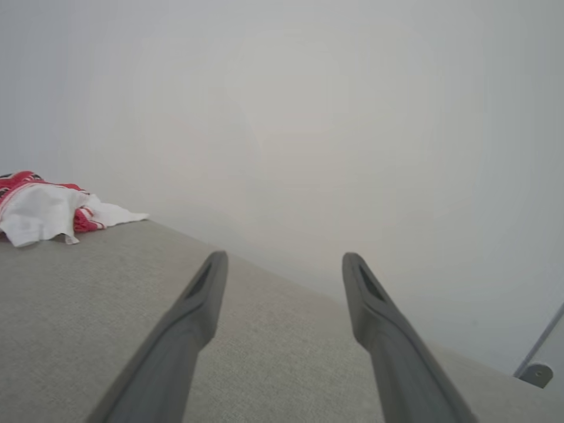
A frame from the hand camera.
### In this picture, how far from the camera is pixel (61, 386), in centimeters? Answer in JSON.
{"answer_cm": 20.7}

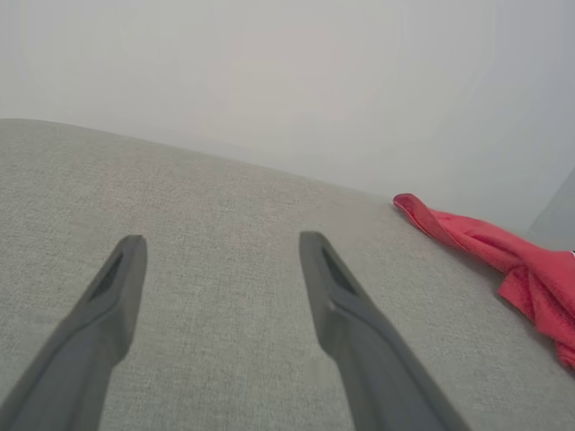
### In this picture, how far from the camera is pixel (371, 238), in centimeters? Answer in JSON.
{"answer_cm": 37.5}

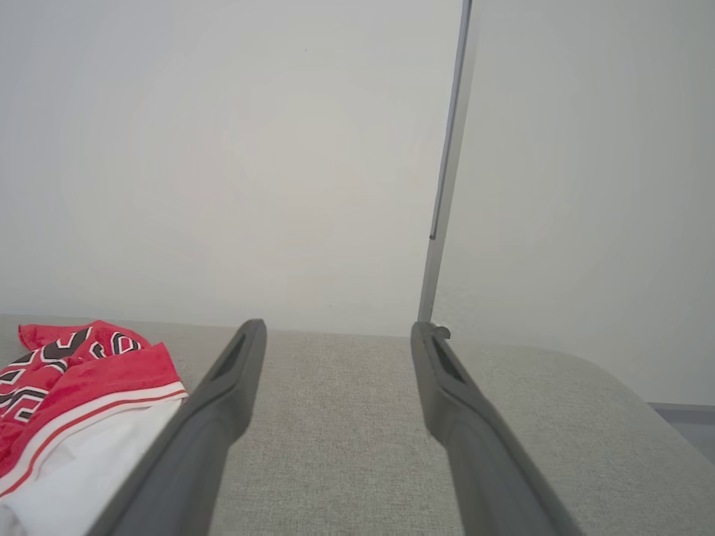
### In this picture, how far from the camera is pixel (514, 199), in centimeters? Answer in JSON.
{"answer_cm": 67.6}

